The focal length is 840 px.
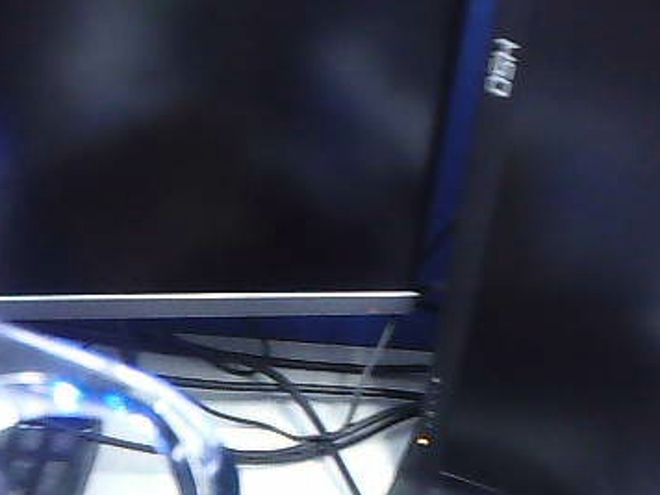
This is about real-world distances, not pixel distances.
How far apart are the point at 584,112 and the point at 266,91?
157 millimetres

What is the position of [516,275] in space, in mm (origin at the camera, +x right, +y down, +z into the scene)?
(98, 15, 444)

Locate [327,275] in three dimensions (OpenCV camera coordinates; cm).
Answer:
(-0.2, 1.6, 49.8)

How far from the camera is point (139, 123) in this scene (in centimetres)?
42.7

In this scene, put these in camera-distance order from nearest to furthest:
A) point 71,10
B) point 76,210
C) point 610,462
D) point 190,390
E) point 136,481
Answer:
point 71,10
point 76,210
point 610,462
point 136,481
point 190,390

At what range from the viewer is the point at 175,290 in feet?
1.59

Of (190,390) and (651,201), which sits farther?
(190,390)

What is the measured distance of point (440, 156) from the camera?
1.527 feet

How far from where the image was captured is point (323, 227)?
48.0cm

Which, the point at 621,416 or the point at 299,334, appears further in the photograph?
the point at 299,334

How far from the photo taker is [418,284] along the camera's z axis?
511 mm

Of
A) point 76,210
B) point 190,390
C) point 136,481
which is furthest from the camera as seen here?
point 190,390

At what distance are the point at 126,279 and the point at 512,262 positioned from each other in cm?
21.3

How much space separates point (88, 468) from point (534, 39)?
1.243ft

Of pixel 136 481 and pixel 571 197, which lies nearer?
pixel 571 197

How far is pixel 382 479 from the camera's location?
578 millimetres

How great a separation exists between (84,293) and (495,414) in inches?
9.81

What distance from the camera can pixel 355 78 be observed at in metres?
0.43

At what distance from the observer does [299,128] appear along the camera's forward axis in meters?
0.44

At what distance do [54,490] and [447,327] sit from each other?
24.9 centimetres

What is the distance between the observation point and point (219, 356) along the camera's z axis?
2.120 feet

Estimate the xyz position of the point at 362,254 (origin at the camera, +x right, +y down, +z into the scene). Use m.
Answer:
(0.019, 0.004, 0.494)

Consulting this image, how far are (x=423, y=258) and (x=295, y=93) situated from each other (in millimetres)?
132
